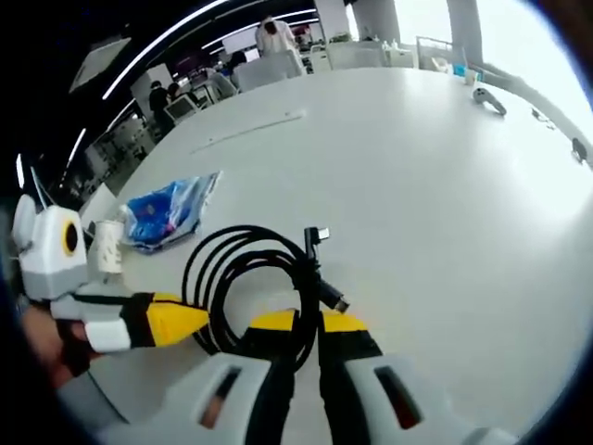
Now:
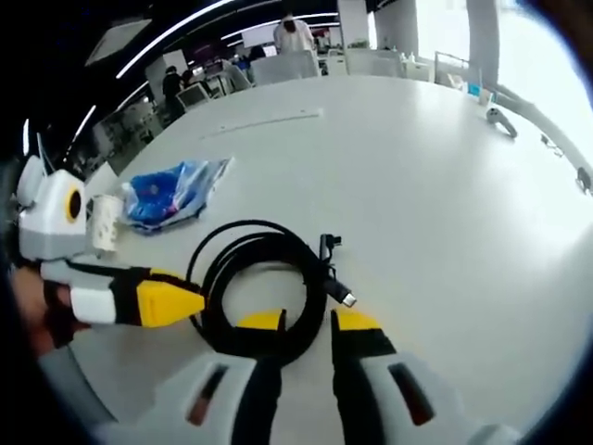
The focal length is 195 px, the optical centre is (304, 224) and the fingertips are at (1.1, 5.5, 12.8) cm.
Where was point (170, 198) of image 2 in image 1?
[167, 217]
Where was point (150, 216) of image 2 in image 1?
[150, 236]
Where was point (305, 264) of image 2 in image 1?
[295, 269]
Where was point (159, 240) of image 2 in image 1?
[161, 258]
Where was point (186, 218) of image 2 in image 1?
[184, 234]
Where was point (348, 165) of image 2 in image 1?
[335, 164]
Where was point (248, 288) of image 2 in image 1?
[246, 296]
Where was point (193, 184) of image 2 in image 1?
[186, 201]
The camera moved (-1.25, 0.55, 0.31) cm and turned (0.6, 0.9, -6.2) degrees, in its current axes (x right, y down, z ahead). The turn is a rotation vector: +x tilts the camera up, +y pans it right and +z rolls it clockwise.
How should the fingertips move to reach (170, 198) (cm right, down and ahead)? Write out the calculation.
In image 1: (167, 217)
Lens distortion: too large to triangulate
Depth by eye ≈ 22.0 cm
Right of the camera ≈ -18.5 cm
Down from the camera ≈ -3.6 cm
Offset = (right, down, depth) - fingertips = (-18.5, -3.6, 22.0) - (1.1, 5.5, 12.8) = (-19.6, -9.1, 9.2) cm
Between the fingers? no
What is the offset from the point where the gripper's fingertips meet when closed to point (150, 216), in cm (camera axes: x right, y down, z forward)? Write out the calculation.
In image 1: (150, 236)
Lens distortion: too large to triangulate
Depth by eye ≈ 21.5 cm
Right of the camera ≈ -22.3 cm
Down from the camera ≈ -1.2 cm
Offset = (right, down, depth) - fingertips = (-22.3, -1.2, 21.5) - (1.1, 5.5, 12.8) = (-23.4, -6.7, 8.7) cm
Between the fingers? no
